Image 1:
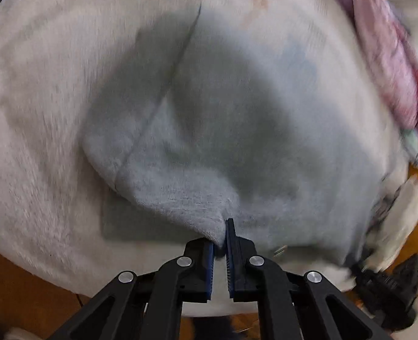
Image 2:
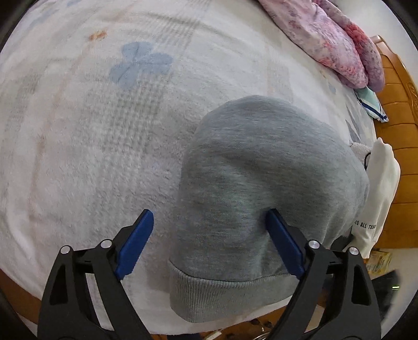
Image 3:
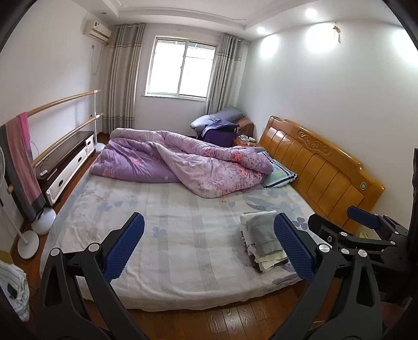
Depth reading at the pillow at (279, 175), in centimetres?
approximately 146.0 cm
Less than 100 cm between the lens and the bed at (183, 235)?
yep
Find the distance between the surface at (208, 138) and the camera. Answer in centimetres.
approximately 264.5 cm
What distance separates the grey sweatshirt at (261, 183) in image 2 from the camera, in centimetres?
approximately 10.4 cm
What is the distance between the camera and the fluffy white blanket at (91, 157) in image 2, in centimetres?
approximately 13.3 cm
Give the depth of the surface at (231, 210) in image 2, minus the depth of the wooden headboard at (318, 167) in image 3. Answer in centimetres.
-116.2 cm
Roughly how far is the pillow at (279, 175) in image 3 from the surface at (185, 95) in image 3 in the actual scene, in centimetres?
approximately 288.4 cm
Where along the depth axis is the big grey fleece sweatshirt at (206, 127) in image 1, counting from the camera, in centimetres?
approximately 15.3 cm
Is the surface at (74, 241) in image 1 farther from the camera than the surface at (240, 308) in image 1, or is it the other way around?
the surface at (240, 308) in image 1
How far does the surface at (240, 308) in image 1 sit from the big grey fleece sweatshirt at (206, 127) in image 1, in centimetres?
approximately 21.5 cm
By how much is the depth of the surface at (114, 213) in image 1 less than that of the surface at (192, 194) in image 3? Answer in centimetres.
103.1 cm
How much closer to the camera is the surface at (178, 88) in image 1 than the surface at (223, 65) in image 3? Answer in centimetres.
291.8 cm
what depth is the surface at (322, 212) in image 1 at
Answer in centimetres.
approximately 20.1 cm
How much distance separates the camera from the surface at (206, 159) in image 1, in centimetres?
approximately 15.7 cm
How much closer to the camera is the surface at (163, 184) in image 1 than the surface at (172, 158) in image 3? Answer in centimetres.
114.9 cm
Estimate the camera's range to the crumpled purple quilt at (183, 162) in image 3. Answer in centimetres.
approximately 126.4 cm
